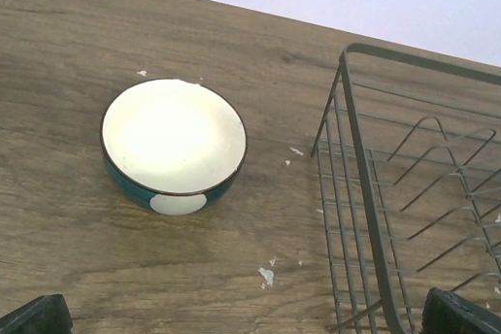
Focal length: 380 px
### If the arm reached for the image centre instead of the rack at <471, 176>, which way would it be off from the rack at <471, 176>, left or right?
left

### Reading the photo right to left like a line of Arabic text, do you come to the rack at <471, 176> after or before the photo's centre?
before

